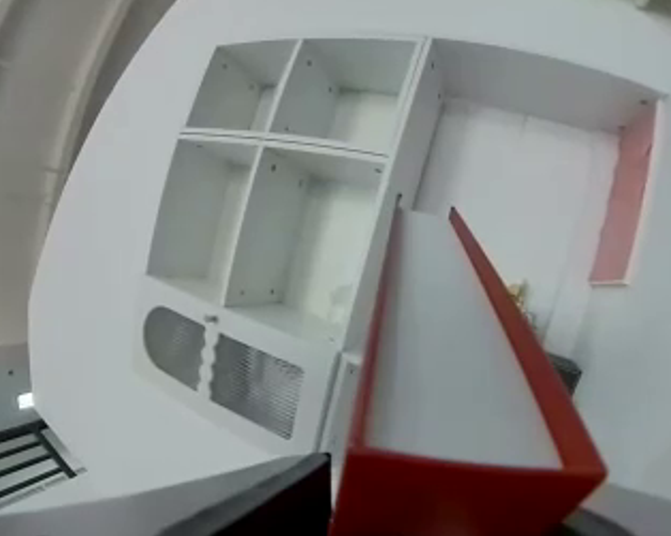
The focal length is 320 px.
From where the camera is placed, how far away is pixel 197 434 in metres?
1.123

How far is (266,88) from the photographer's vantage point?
1.075 metres

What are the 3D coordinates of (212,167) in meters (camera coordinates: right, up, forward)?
(-0.396, 0.319, 1.024)

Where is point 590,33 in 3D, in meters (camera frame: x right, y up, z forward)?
(0.686, 0.707, 0.641)

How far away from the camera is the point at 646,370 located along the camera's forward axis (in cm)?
31.4

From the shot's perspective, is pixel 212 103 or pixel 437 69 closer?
pixel 437 69

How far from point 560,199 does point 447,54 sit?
1.445ft

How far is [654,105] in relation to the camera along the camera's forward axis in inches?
16.52

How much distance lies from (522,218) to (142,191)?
1454 millimetres

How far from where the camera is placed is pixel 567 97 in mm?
576

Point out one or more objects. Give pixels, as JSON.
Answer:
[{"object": "book", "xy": [456, 423]}]

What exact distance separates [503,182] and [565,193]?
0.160 meters

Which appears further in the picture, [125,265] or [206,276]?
[125,265]

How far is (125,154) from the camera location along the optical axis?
1.449m

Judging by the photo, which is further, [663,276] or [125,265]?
[125,265]

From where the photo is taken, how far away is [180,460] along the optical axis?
46.05 inches

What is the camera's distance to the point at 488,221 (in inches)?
29.59

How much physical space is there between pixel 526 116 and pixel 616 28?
1.439 feet
